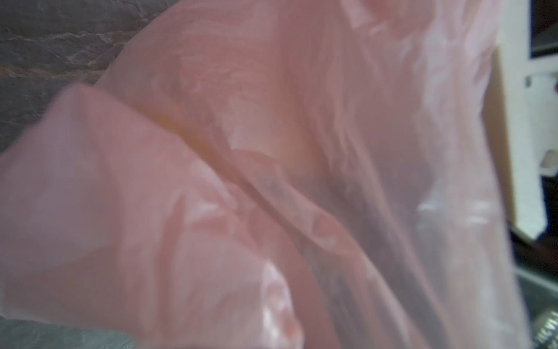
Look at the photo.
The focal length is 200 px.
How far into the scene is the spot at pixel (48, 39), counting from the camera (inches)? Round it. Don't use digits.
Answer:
seven inches
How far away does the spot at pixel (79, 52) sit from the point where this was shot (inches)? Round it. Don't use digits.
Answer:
seven inches
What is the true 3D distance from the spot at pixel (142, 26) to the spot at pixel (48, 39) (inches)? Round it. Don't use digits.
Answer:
three inches
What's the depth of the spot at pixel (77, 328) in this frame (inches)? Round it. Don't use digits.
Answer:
six inches
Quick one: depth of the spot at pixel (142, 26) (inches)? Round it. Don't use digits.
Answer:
nine inches
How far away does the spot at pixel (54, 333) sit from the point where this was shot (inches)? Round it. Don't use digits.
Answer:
six inches
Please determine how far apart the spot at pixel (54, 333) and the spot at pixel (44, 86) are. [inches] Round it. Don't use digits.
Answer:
seven inches
